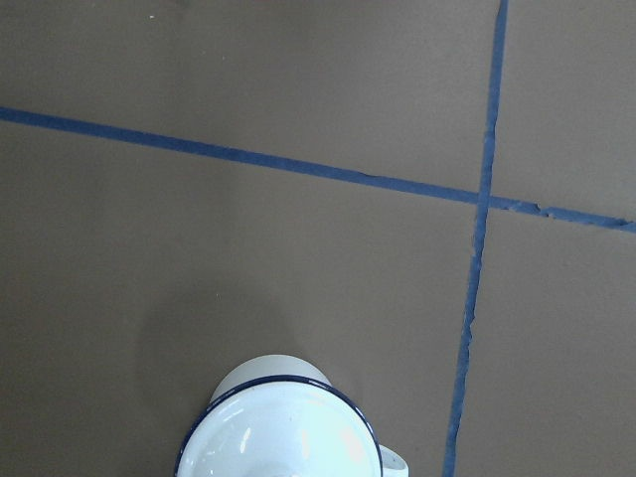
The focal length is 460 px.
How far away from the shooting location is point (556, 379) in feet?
1.235

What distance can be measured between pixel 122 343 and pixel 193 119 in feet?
0.568

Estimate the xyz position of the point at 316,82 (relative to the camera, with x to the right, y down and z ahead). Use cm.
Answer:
(-0.1, -12.4, 36.3)

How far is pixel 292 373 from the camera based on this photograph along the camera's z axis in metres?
0.307

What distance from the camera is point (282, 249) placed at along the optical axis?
1.159 ft

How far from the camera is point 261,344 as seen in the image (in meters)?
0.348

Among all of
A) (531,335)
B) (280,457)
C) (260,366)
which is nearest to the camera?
(280,457)

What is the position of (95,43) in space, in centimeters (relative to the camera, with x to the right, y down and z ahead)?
(-16.5, -14.7, 34.3)

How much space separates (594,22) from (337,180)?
0.268m

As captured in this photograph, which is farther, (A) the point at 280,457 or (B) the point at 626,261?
(B) the point at 626,261

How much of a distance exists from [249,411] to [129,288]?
15.3 centimetres

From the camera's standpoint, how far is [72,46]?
340 millimetres

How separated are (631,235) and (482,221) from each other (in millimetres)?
135

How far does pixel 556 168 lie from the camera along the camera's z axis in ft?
1.266

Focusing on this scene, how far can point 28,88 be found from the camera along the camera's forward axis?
33.4cm

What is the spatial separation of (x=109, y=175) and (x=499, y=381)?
0.341 m

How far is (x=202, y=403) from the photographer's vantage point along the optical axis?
1.114ft

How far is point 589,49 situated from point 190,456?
43.6 cm

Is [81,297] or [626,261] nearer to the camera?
[81,297]

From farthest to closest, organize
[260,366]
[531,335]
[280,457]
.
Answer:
[531,335]
[260,366]
[280,457]

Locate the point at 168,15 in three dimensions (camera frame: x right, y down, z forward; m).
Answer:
(-0.114, -0.172, 0.351)

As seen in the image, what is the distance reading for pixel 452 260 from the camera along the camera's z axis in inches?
14.59

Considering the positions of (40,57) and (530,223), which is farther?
(530,223)
